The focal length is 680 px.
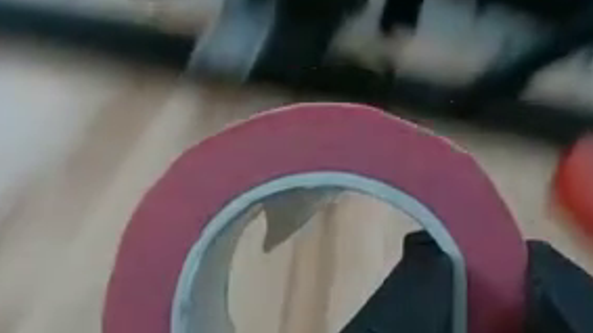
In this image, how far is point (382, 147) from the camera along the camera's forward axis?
0.334ft

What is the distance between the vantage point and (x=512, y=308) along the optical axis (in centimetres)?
9.5

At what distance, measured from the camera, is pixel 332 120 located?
104 millimetres

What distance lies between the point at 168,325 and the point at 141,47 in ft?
1.88

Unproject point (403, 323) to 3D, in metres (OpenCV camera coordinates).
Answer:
(0.012, 0.018, 0.075)

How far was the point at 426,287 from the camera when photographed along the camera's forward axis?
86 mm

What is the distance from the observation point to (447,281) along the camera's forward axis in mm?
88

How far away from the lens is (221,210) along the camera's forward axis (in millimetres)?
107

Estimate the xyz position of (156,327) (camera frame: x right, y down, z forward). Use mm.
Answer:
(-20, 24, 106)

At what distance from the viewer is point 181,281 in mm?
106

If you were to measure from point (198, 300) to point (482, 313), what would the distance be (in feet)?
0.14

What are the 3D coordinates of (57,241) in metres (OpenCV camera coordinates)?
(-0.142, 0.046, 0.447)

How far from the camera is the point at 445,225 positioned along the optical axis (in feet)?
0.32

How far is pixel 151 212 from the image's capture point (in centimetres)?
10.9
